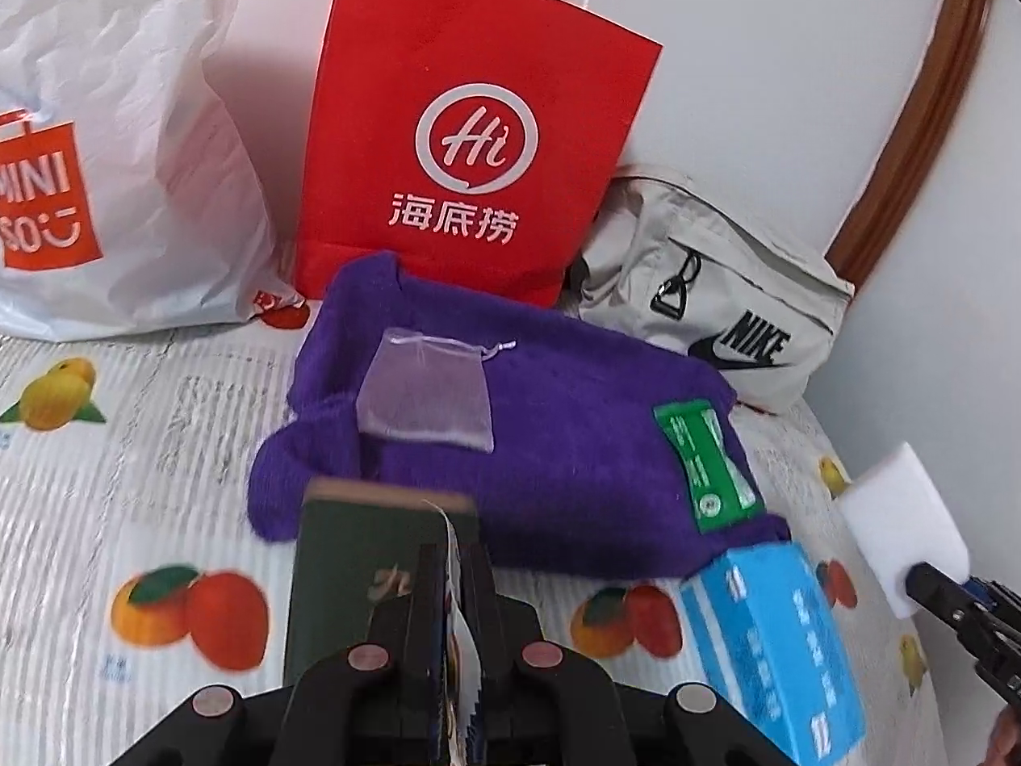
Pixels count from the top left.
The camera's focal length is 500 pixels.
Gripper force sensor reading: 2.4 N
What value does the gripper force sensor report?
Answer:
2.4 N
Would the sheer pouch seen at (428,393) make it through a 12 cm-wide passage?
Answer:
Yes
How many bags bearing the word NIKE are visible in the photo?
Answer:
There is one such bag visible.
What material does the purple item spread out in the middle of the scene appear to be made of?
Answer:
It appears to be made of a soft, fuzzy fabric.
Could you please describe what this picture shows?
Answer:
The picture shows a gripper above a surface with a fruit-patterned covering, on which several bags, a purple cloth, a sheer pouch, a dark green item and green and blue packs are arranged.
